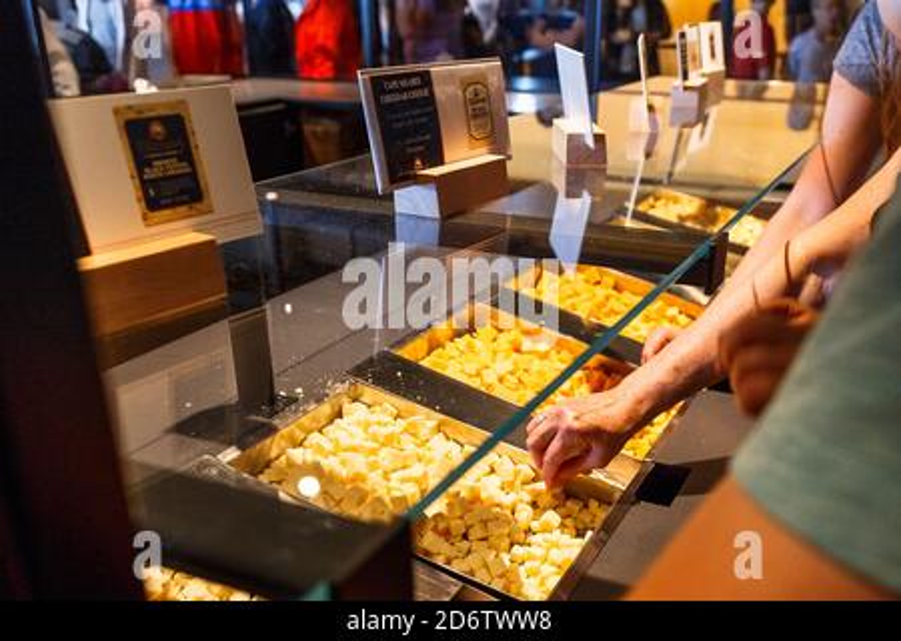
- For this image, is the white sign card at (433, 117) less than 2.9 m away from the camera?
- yes
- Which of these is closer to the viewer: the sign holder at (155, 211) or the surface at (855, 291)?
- the surface at (855, 291)
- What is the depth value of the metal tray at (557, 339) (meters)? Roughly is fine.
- 1.06 m
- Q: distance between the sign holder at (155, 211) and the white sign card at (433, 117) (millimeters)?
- 343 mm
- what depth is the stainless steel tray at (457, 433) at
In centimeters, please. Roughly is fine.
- 94 cm
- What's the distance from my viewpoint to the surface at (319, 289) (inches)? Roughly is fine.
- 43 in
